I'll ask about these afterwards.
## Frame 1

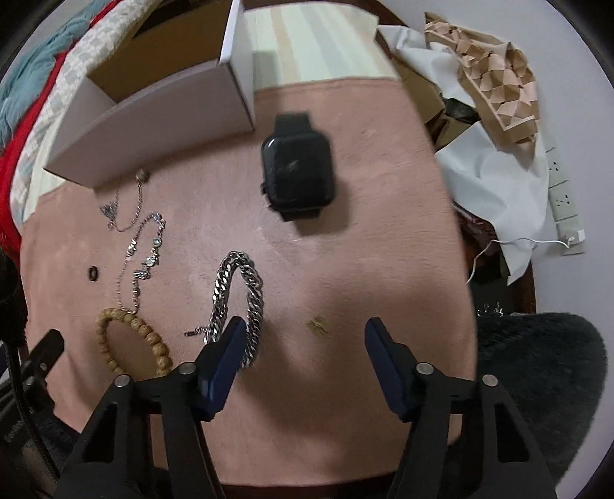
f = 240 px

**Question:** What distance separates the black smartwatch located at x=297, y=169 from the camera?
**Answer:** 9.8 cm, roughly.

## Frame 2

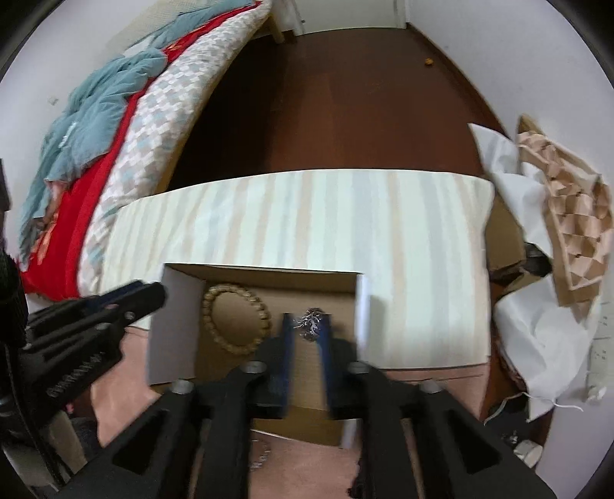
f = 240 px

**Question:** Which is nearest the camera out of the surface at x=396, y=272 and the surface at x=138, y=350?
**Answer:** Going with the surface at x=396, y=272.

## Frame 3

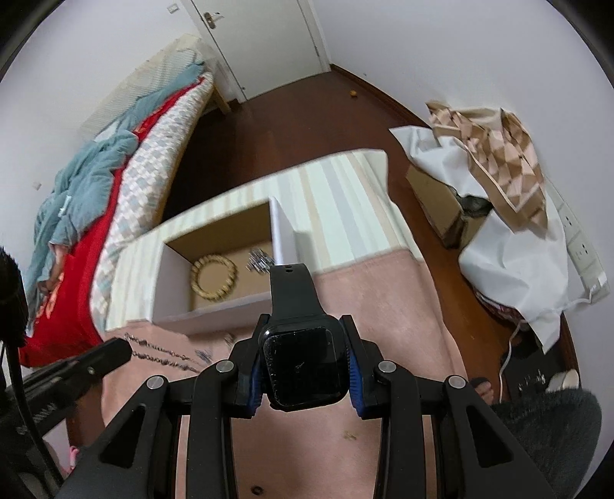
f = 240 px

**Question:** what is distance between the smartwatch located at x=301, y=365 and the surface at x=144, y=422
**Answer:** Just about 6.0 cm.

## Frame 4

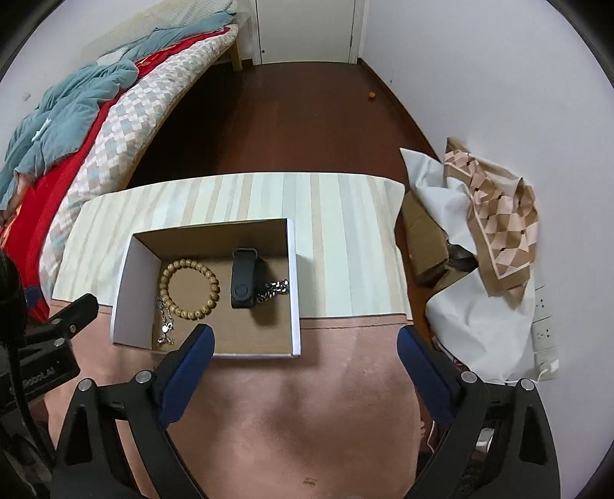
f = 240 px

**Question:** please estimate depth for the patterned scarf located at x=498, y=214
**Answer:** It's about 46.3 cm away.

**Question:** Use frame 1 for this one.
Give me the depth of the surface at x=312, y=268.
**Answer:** It's roughly 13.9 cm from the lens.

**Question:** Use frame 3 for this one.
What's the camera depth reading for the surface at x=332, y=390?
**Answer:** Approximately 8.3 cm.

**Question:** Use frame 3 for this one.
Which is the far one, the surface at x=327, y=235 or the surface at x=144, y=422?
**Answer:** Probably the surface at x=327, y=235.

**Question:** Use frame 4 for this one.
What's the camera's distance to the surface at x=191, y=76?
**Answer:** I'd say 65.5 cm.

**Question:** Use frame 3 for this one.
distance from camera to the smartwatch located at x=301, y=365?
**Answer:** The smartwatch located at x=301, y=365 sits about 8.3 cm away.

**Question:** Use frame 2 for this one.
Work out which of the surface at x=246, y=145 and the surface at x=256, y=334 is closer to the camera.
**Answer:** The surface at x=256, y=334, by the look of it.

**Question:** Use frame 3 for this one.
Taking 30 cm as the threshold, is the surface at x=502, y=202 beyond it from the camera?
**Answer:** yes

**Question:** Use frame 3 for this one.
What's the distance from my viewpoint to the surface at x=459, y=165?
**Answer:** Roughly 54.3 cm.

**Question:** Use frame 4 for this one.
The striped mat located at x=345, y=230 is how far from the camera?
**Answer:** About 28.3 cm.

